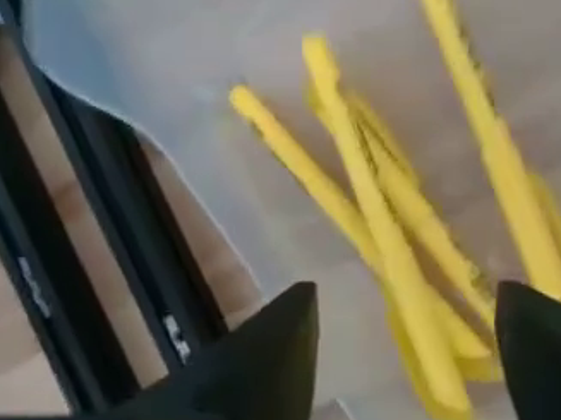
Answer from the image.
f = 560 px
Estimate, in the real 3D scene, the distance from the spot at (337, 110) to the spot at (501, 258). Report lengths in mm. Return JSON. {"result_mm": 74}
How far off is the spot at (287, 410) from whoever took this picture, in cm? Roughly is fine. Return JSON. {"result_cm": 8}
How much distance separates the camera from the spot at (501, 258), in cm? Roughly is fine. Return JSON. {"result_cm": 18}
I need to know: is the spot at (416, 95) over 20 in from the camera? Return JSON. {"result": false}
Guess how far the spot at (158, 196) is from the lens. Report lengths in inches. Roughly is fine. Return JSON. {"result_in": 9}
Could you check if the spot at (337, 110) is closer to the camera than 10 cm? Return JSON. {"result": false}
